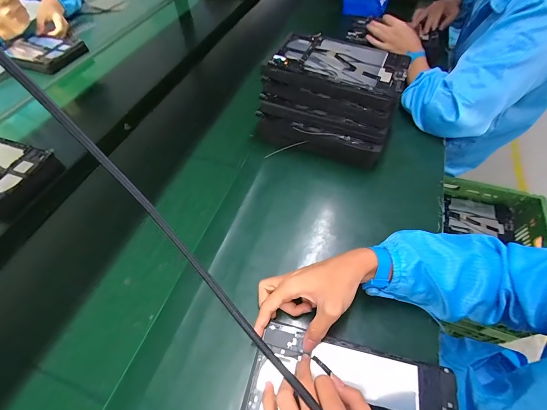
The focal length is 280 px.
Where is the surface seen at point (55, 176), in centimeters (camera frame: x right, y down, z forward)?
(-45.5, -5.9, 58.5)

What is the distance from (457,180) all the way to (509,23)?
496 mm

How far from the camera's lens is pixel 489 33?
52.9 centimetres

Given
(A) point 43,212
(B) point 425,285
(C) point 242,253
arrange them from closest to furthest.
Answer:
(B) point 425,285, (C) point 242,253, (A) point 43,212

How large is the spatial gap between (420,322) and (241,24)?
87.7cm

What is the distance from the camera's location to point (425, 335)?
1.288ft

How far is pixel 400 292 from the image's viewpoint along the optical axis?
1.243ft

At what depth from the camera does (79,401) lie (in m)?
0.372

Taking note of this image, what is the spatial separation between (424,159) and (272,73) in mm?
402

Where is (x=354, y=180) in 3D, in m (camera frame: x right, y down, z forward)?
(0.156, -0.048, 0.543)

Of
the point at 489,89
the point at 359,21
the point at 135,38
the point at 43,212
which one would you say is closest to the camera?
the point at 489,89

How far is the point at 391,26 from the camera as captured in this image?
2.239 ft

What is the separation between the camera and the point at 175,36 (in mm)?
1224

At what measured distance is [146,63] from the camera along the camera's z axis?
126.5 centimetres

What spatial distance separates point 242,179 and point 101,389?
1.278ft

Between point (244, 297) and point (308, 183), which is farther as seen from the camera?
point (308, 183)

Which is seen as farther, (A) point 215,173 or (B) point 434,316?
(A) point 215,173

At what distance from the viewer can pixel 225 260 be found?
1.451 feet

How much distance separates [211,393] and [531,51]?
0.742m

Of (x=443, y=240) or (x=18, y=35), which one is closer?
(x=443, y=240)

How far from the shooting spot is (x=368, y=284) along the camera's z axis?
38.0cm

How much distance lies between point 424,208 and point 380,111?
19.5cm

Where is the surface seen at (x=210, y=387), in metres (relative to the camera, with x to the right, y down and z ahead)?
(-0.083, 0.240, 0.370)
